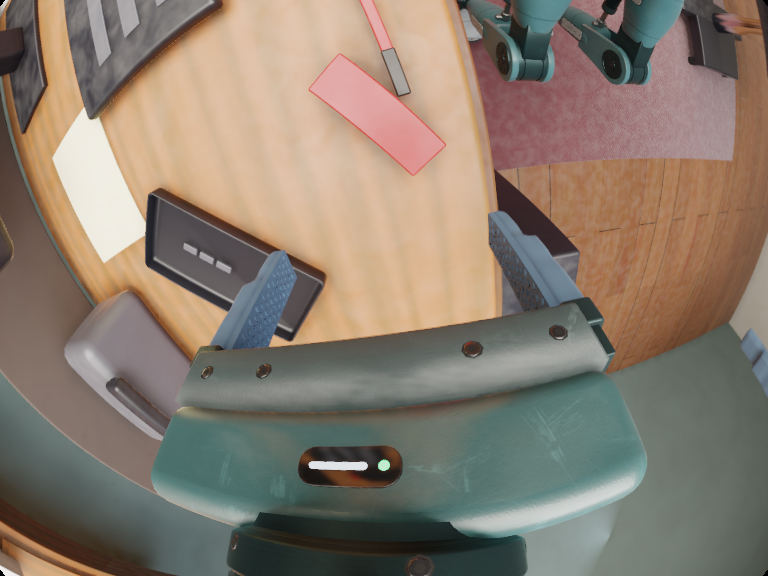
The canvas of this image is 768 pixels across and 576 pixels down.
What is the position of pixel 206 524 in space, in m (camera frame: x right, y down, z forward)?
(-1.085, 1.446, 1.085)

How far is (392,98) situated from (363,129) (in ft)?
0.127

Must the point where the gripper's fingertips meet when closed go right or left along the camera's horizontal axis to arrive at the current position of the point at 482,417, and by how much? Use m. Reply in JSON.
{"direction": "right", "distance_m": 0.017}

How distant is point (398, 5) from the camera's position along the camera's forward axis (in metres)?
0.177

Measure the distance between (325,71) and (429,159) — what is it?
12.6cm

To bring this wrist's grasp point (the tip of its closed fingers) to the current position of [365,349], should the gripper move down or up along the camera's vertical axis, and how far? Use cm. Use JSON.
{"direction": "down", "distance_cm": 3.7}

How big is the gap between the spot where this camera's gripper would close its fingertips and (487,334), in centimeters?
9.8

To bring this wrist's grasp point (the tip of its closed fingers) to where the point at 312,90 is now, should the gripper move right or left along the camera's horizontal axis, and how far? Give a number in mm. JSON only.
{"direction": "left", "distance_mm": 64}

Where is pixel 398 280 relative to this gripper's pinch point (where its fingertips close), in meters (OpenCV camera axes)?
(0.018, 0.013, 0.223)

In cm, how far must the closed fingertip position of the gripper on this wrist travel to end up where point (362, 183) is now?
17.3

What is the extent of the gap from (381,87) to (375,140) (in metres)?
0.050

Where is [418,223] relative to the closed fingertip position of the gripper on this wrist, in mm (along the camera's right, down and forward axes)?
(39, -52, 172)

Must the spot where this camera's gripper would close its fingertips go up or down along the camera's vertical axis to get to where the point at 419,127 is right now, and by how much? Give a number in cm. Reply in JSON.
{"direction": "up", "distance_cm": 12.0}

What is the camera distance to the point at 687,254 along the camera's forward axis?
1.051 meters

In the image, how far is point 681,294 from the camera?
1234mm

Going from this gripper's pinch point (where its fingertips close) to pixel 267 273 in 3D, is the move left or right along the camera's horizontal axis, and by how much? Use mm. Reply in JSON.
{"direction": "left", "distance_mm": 59}

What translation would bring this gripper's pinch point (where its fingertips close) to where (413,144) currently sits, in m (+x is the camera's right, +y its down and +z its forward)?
(0.026, -0.107, 0.086)

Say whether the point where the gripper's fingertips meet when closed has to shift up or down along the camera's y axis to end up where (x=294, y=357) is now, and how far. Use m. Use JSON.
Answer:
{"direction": "down", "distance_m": 0.040}

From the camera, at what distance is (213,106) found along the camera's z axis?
0.777ft

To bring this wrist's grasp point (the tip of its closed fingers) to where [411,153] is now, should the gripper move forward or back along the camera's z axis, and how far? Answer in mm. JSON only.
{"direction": "forward", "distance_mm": 91}
